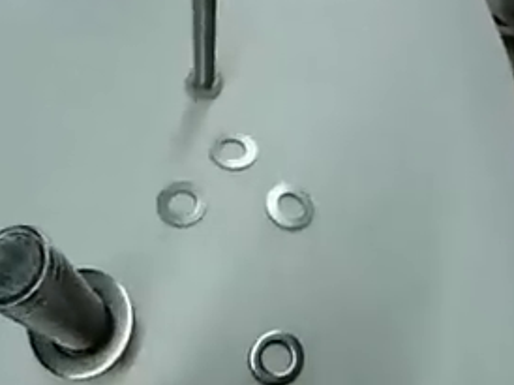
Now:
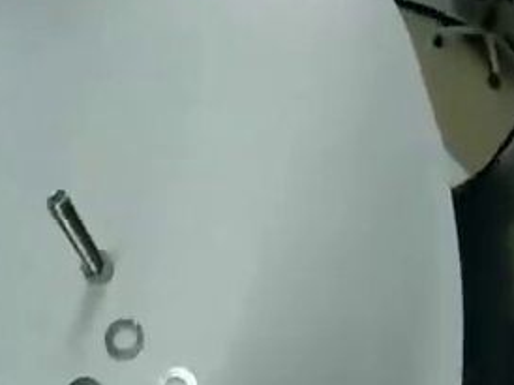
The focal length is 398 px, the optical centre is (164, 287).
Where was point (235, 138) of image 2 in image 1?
[333, 18]
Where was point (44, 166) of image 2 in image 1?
[135, 7]
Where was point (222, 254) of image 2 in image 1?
[330, 99]
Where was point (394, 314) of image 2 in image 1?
[486, 192]
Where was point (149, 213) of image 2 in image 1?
[254, 54]
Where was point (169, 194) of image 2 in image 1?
[274, 44]
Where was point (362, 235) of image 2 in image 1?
[453, 120]
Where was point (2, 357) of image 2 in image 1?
[75, 163]
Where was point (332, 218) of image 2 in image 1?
[427, 99]
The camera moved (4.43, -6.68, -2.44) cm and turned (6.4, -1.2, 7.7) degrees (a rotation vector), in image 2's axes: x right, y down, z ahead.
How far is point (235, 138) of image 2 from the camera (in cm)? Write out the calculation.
In image 1: (333, 18)
Lens distortion: too large to triangulate
Depth by eye: about 23.2 cm
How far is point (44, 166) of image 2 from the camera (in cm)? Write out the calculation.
In image 1: (135, 7)
Lens distortion: too large to triangulate
Depth by eye: about 24.5 cm
